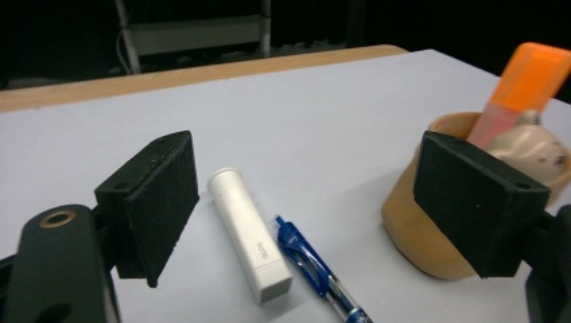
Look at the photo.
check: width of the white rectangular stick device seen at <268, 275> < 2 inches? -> Yes.
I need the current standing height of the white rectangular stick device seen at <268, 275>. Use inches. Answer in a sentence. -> It stands 1 inch high.
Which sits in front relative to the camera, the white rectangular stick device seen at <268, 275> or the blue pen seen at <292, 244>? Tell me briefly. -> Looks like the white rectangular stick device.
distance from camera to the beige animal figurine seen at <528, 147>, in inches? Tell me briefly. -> Roughly 5 inches from the viewpoint.
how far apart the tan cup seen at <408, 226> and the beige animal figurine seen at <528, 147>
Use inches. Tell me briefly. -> Around 3 inches, point to point.
